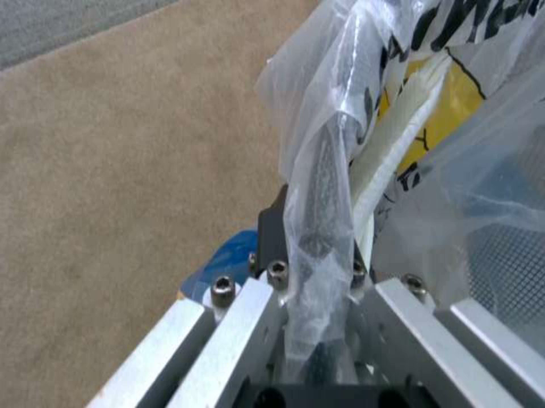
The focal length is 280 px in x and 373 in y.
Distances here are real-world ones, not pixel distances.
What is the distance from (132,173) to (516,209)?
0.570 m

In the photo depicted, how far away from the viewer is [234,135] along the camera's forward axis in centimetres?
65.8

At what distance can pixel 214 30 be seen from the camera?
2.553 ft

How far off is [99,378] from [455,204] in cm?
48.3

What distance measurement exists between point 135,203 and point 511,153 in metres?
0.540

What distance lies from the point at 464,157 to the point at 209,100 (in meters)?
0.588

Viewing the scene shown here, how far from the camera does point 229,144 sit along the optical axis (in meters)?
0.642

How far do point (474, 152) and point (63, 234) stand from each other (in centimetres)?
56.8

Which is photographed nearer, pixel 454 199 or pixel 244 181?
pixel 454 199

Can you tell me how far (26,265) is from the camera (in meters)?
0.435

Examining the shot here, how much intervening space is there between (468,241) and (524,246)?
0.034 metres

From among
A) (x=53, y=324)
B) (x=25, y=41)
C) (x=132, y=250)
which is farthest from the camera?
(x=25, y=41)

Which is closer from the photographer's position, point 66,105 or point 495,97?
point 495,97

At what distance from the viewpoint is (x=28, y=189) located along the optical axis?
47.8 centimetres

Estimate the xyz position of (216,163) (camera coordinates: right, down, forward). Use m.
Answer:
(-0.122, -0.070, 0.612)

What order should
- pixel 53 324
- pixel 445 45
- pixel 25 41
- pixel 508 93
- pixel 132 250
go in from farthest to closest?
pixel 25 41 → pixel 132 250 → pixel 53 324 → pixel 508 93 → pixel 445 45

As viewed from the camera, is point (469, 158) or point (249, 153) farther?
point (249, 153)

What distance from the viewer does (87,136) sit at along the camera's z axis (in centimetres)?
54.6

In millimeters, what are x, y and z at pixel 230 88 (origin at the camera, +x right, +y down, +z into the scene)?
(-107, -227, 714)

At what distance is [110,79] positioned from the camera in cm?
61.5

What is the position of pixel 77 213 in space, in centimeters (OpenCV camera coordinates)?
(-34.3, 1.1, 48.6)

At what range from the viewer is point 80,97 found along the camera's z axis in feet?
1.884

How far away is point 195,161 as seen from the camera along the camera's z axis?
1.965ft
